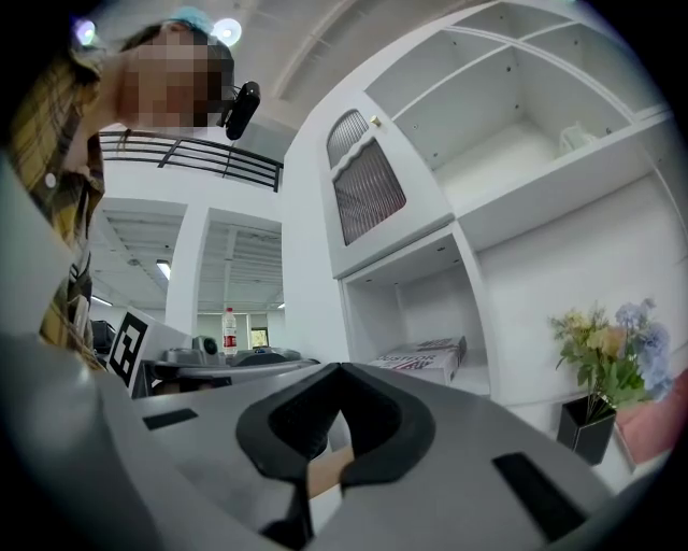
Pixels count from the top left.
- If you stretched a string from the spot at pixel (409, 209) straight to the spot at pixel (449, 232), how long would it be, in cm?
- 8.1 centimetres
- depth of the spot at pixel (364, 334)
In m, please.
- 0.388 metres
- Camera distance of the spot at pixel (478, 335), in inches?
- 13.3 inches
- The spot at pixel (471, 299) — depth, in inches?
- 14.4 inches
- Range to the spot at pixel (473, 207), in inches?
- 7.5 inches
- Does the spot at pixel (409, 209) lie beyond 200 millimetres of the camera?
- Yes
